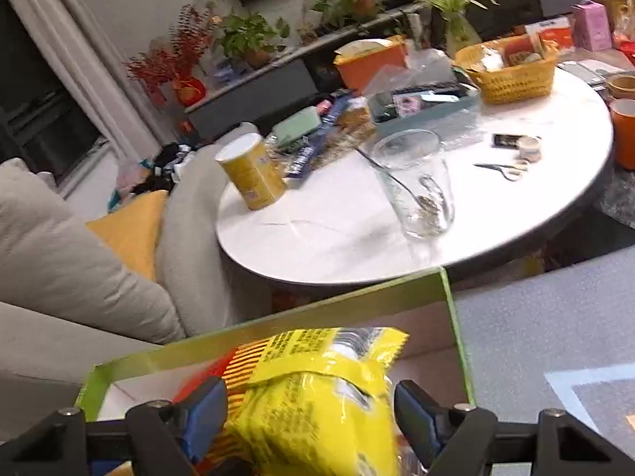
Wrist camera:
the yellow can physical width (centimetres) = 7.5
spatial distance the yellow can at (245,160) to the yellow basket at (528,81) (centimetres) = 50.9
